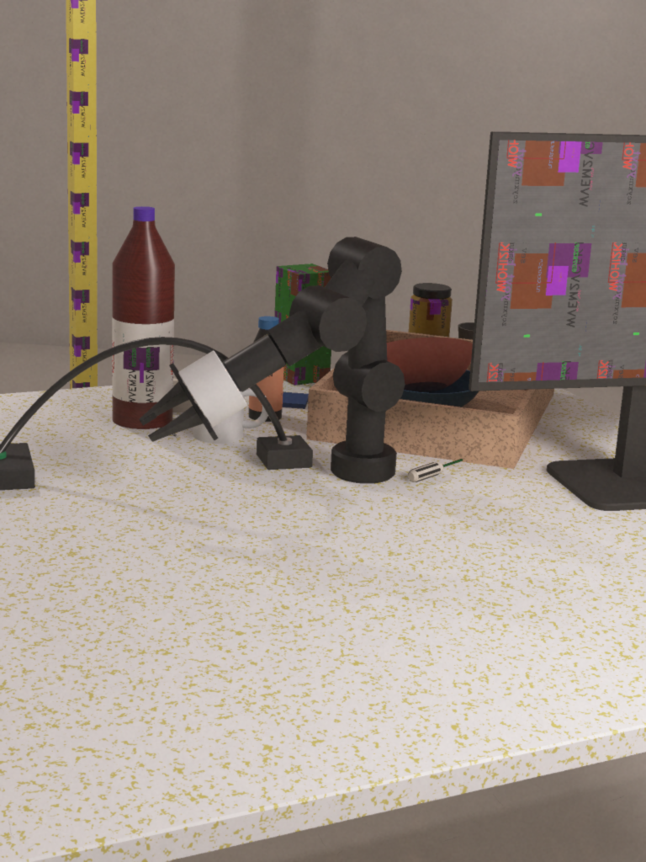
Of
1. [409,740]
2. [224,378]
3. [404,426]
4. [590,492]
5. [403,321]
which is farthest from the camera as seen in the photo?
[403,321]

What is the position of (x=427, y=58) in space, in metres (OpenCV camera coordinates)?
(0.360, -1.280, 4.643)

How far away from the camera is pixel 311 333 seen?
1609 millimetres

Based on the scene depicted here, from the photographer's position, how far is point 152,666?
4.170 ft

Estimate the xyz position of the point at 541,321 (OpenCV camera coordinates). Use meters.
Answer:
(0.274, -0.138, 1.697)

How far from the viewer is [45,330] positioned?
5044mm

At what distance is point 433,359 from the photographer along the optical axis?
2008 millimetres

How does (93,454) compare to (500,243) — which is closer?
(500,243)

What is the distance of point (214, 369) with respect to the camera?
5.223 ft

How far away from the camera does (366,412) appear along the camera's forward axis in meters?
1.757

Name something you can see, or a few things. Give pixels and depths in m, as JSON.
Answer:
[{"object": "screwdriver", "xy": [428, 470], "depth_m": 1.793}]

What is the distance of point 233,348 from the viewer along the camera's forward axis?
5.011m

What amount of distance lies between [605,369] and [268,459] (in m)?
0.455

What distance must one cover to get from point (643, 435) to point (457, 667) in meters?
0.627

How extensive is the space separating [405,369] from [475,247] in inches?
113.98

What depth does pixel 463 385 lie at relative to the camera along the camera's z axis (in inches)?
83.97

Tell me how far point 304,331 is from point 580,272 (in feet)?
1.195
